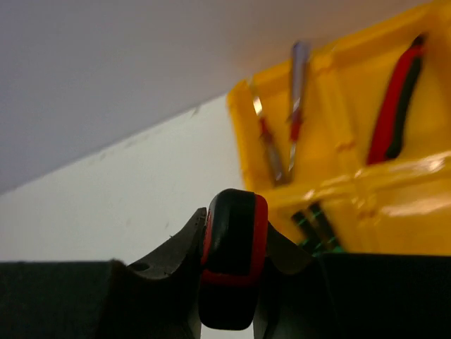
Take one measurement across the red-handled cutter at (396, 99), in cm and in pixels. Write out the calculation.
Real size ≈ 2.6 cm
Opposite edges: (385, 97), (408, 103)
Size in the image = √((408 − 385)² + (103 − 97)²) = 24 px
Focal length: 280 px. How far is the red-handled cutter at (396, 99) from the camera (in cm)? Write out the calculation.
Distance from the camera = focal length × real size / size in the image = 280 × 2.6 / 24 = 30.3 cm
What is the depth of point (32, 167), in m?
0.60
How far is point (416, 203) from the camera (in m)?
0.30
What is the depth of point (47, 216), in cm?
62.2
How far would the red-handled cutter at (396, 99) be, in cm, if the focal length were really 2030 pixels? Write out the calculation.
Distance from the camera = focal length × real size / size in the image = 2030 × 2.6 / 24 = 219.9 cm
